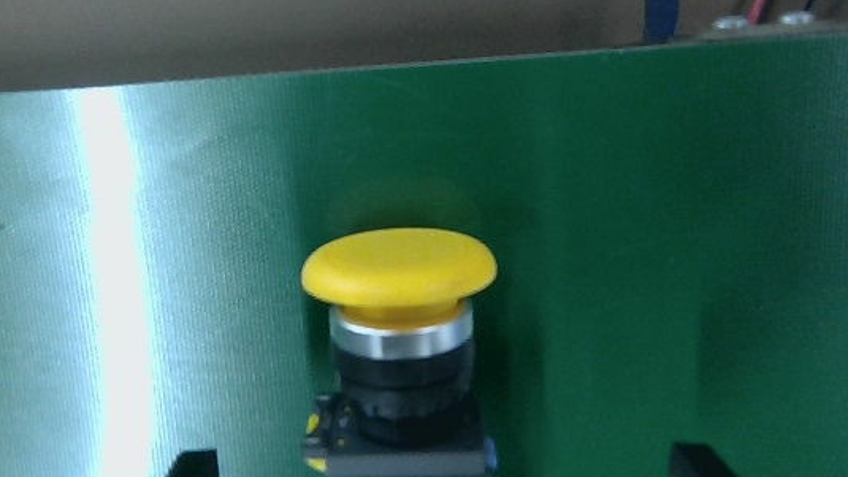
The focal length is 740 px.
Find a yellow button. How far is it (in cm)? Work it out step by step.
Location: (404, 276)
Edge pixels: (301, 278), (493, 278)
Size in pixels = 493 - 301 = 192 px
Actual size ≈ 4.0 cm
Depth = focal length · actual size / size in pixels = 740 · 4.0 / 192 = 15.4 cm
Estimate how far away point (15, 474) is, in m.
0.184
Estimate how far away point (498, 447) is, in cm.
17.7
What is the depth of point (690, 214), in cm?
16.8
